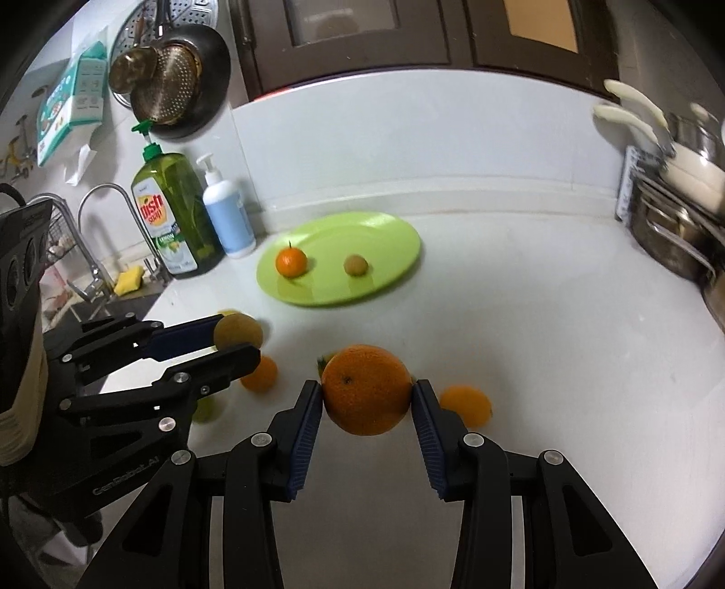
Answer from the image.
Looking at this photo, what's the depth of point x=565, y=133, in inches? 12.4 in
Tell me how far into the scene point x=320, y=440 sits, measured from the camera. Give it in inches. 7.7 in
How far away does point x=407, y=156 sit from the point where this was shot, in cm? 39.5 cm
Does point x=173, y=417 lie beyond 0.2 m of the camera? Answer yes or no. No
